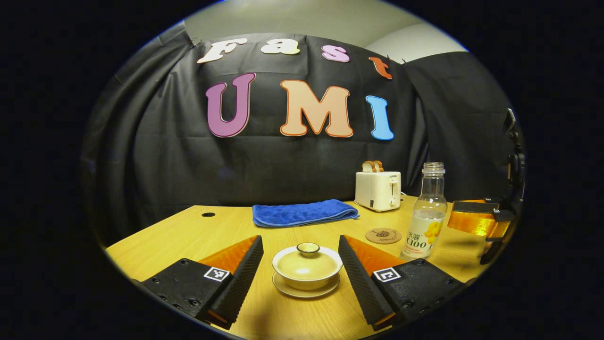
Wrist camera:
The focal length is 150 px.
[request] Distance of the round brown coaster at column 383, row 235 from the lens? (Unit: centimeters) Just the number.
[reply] 29.2
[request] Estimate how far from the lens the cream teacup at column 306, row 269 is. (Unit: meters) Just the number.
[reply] 0.136
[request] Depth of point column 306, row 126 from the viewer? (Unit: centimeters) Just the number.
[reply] 64.0
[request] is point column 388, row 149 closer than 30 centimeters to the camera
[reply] no
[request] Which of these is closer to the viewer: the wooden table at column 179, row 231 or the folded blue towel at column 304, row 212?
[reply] wooden table
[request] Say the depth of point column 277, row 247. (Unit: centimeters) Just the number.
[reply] 28.7
